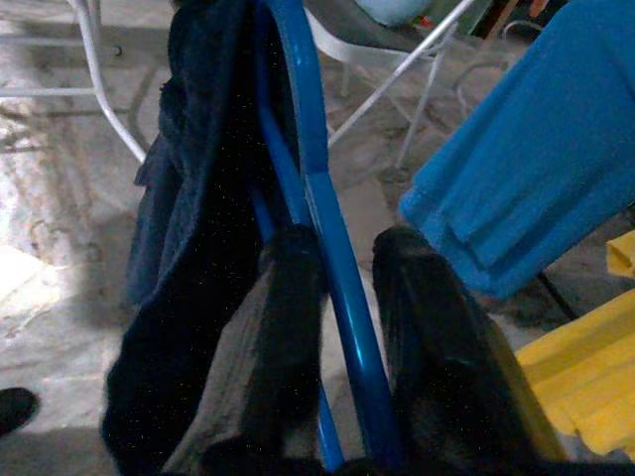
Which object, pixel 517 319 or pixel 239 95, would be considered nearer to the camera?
pixel 239 95

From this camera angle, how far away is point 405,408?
0.224ft

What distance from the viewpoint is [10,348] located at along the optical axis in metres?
0.673

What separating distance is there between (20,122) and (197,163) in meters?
1.089

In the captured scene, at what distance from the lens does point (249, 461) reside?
0.060 m

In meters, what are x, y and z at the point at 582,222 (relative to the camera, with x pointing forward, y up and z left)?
(0.756, 0.019, -0.501)

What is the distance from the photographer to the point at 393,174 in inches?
49.77

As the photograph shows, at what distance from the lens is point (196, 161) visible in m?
0.145

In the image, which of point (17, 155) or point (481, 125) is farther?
point (17, 155)

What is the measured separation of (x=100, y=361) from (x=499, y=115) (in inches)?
32.02

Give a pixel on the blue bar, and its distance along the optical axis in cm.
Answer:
[335, 261], 8.8 cm

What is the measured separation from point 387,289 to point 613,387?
0.712m

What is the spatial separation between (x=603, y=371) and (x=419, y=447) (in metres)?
0.687

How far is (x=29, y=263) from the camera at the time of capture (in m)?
0.771

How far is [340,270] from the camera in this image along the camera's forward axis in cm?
8.7

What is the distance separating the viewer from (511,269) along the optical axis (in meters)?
0.859

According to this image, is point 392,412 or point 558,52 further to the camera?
point 558,52

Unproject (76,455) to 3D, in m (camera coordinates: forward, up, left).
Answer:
(0.606, -0.338, 0.366)
